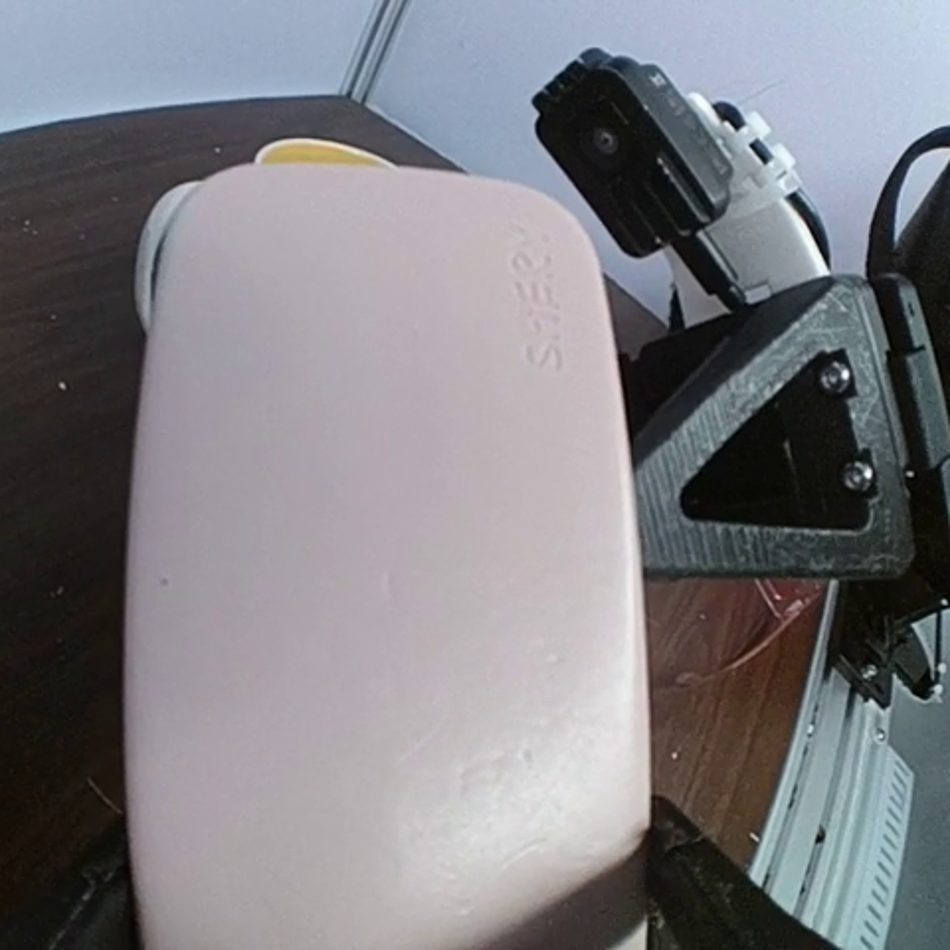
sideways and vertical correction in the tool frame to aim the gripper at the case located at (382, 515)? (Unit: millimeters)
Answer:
Left 3 mm, up 52 mm
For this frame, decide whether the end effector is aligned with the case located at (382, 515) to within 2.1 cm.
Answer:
No
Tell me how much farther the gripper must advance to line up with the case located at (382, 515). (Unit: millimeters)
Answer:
Roughly 8 mm
